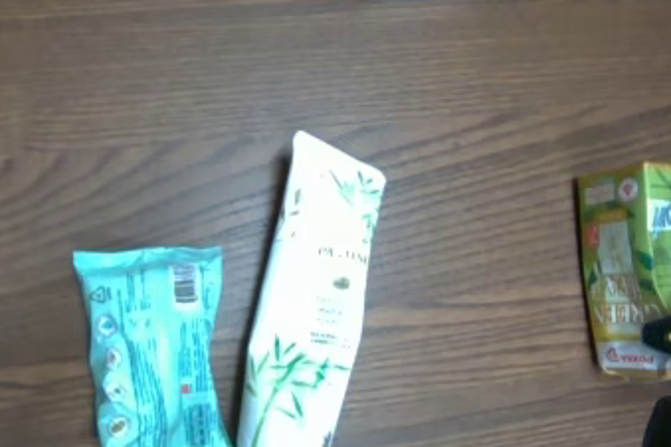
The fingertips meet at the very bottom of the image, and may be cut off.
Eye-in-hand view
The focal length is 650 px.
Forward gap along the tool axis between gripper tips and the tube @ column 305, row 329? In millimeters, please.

223

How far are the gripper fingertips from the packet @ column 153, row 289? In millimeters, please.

284

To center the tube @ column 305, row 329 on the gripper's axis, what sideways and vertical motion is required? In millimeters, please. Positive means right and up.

[6, -149]

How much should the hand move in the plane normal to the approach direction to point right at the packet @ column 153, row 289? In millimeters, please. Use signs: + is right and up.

[-81, -132]

